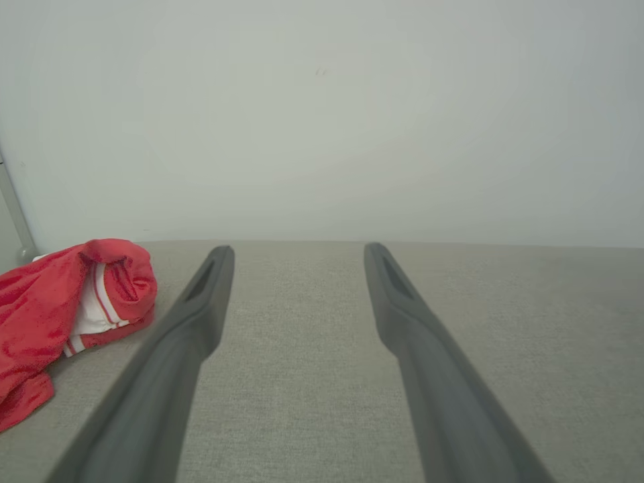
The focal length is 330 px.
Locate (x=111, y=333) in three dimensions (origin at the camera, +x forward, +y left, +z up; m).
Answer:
(0.293, 0.192, -0.084)

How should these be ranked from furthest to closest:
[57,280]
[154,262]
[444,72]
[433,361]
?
[444,72] > [154,262] > [57,280] > [433,361]

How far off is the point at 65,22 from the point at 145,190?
32.3cm

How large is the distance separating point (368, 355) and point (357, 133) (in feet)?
1.496

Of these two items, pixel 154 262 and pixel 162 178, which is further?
pixel 162 178

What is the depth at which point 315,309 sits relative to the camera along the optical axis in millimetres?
352

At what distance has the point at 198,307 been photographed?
0.079m

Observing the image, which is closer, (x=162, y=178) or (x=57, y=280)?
(x=57, y=280)

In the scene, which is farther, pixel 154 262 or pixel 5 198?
pixel 5 198

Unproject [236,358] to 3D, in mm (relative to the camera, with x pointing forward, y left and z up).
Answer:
(288, 75, -103)

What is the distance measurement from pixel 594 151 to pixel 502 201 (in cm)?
20.1

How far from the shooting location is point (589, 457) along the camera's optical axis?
0.223 meters

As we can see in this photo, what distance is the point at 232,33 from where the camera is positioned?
550 mm

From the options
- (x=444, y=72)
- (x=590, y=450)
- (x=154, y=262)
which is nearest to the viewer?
(x=590, y=450)

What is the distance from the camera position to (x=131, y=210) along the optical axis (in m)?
0.686

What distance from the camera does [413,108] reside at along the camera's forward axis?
61.2 centimetres

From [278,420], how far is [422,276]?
0.839 ft

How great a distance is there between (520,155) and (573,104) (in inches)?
5.12

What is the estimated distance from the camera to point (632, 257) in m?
0.505

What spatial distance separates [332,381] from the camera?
271 millimetres

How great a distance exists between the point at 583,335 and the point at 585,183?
51.4 cm

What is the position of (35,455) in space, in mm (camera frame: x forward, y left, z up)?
(211, 196, -147)

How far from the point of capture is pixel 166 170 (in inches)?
25.60
